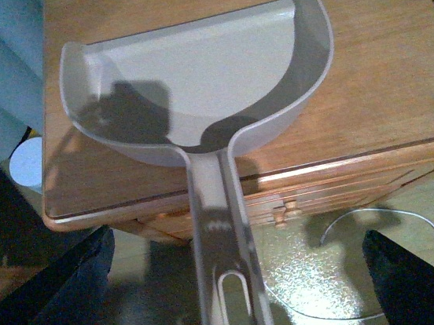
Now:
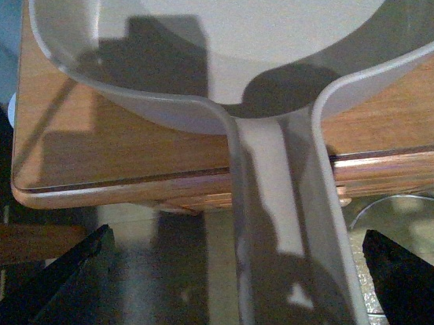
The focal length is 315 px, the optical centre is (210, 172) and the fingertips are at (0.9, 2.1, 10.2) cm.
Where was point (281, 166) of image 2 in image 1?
[218, 181]
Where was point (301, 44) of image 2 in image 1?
[235, 103]
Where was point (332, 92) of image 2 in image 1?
[238, 135]
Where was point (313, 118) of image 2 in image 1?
[228, 153]
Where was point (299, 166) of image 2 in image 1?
[227, 181]
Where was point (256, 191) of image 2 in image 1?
[202, 198]
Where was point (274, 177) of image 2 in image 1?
[213, 188]
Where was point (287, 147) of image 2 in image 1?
[221, 170]
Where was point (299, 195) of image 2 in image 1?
[227, 198]
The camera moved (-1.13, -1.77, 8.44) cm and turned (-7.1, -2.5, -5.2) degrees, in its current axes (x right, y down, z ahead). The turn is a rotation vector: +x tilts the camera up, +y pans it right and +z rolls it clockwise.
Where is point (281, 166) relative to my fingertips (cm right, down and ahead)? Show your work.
Same point in image 1: (218, 181)
Lens distortion: small
With the camera's turn undone = (218, 181) rotated by (7.1, 2.5, 5.2) degrees = (233, 143)
Parallax in x = 233 − 281 = -48 px
Pixels from centre = 233 − 210 = 23 px
Depth = (focal length × move right − pixels from centre × move ahead) / parallax = (315 × (-1.13) − 23 × 8.44) / (-48) = (-355.95 − 194.12) / (-48) = -550.07 / (-48) = 11.5 cm
Right of the camera = (x − centre x) × depth / focal length = (281 − 210) × 11.5 / 315 = 2.6 cm
Down from the camera = (y − centre y) × depth / focal length = (166 − 172) × 11.5 / 315 = -0.2 cm
From the fingertips = (right, down, depth) − fingertips = (2.6, -0.2, 11.5) − (0.9, 2.1, 10.2) = (1.7, -2.3, 1.3) cm
Is that point where the fingertips would close? no
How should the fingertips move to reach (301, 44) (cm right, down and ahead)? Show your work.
Same point in image 1: (235, 103)
Lens distortion: small
With the camera's turn undone = (235, 103) rotated by (7.1, 2.5, 5.2) degrees = (258, 64)
Parallax in x = 258 − 301 = -43 px
Pixels from centre = 258 − 210 = 48 px
Depth = (focal length × move right − pixels from centre × move ahead) / parallax = (315 × (-1.13) − 48 × 8.44) / (-43) = (-355.95 − 405.12) / (-43) = -761.07 / (-43) = 17.7 cm
Right of the camera = (x − centre x) × depth / focal length = (301 − 210) × 17.7 / 315 = 5.1 cm
Down from the camera = (y − centre y) × depth / focal length = (44 − 172) × 17.7 / 315 = -7.2 cm
From the fingertips = (right, down, depth) − fingertips = (5.1, -7.2, 17.7) − (0.9, 2.1, 10.2) = (4.2, -9.3, 7.5) cm
Is that point where the fingertips would close? no
